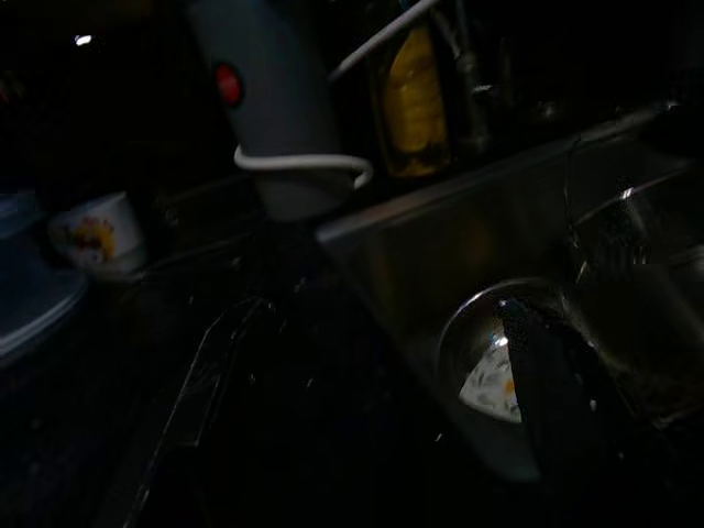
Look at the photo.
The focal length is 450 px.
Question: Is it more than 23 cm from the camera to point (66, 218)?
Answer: Yes.

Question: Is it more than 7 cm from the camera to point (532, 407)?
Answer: Yes.

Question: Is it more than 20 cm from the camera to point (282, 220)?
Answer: Yes.

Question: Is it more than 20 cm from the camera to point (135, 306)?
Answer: Yes.

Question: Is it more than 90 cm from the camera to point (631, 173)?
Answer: No.

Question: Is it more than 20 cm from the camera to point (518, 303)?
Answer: No.

